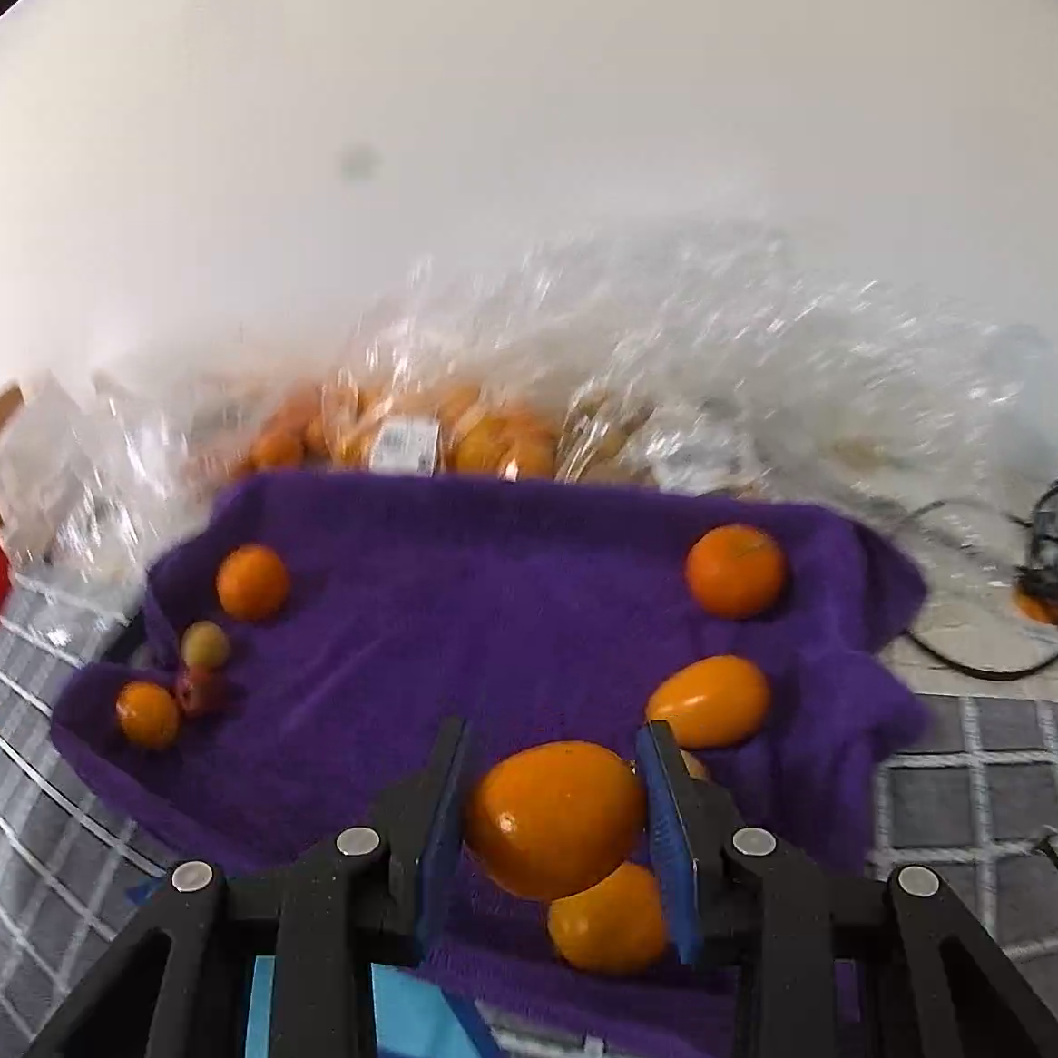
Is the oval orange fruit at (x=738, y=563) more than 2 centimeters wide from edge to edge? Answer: yes
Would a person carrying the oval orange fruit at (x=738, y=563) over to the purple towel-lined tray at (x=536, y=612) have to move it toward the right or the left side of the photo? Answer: left
